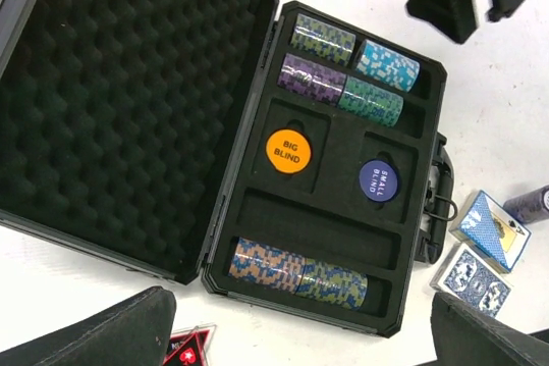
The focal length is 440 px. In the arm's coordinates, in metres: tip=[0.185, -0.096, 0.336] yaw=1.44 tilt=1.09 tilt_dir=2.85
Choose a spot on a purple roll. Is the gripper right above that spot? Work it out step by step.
Purple roll: pixel (310, 80)
Going straight down, the gripper lands at: (217, 319)
Gap right in the picture ~ 0.077 m
Gap up in the picture ~ 0.245 m
Picture right, in the arm's axes = (cos(yaw), sin(yaw)) = (cos(1.44), sin(1.44)) = (0.130, 0.991)
Picture up, in the arm's axes = (-sin(yaw), cos(yaw)) = (-0.991, 0.130)
Move = gap right * picture right + gap up * picture up = 0.077 * (0.130, 0.991) + 0.245 * (-0.991, 0.130) = (-0.233, 0.108) m
Goal = tip + move = (0.185, -0.096) + (-0.233, 0.108) = (-0.048, 0.012) m
Length of the move = sqrt((-0.233)**2 + 0.108**2) = 0.257 m
Lined up (within 0.02 m)? 0.257 >= 0.02, so no
